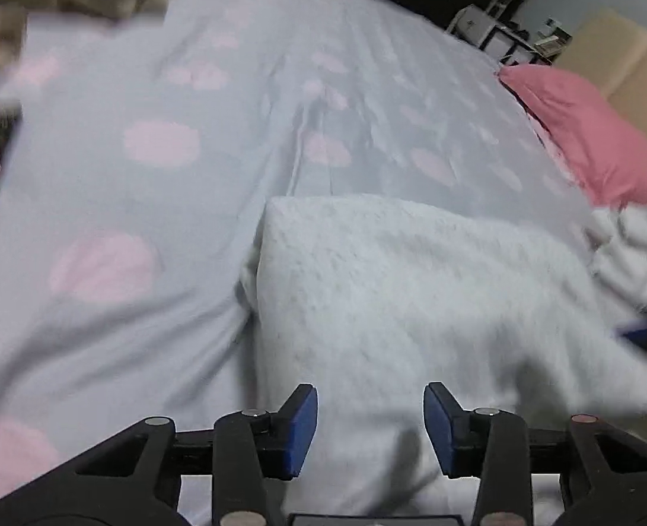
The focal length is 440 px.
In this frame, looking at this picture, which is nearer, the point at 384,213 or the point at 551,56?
the point at 384,213

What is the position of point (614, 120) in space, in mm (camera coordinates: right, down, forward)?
(772, -400, 952)

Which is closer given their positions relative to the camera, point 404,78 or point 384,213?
point 384,213

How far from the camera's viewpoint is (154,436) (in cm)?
8.4

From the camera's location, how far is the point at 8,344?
204 millimetres

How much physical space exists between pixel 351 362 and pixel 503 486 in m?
0.12

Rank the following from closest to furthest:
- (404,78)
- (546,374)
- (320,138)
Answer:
(546,374)
(320,138)
(404,78)

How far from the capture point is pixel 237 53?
0.56 metres

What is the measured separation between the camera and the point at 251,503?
0.212ft

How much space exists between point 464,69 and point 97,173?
1104 mm

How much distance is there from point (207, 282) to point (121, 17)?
429 mm

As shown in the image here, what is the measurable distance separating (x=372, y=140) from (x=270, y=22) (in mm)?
364

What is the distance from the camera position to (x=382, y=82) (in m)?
0.72

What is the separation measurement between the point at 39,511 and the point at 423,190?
50.3 cm

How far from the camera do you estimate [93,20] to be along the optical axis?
0.47m

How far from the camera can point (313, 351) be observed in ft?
0.60

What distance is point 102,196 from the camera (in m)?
0.30

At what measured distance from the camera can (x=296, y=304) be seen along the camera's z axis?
8.16 inches

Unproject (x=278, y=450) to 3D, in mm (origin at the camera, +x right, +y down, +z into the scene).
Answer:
(-11, 40, 89)

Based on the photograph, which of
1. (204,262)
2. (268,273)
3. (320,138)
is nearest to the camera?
(268,273)

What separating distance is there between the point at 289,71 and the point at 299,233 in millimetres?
425

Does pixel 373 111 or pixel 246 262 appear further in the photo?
pixel 373 111

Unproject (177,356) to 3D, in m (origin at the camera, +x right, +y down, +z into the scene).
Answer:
(-0.089, 0.055, 0.250)
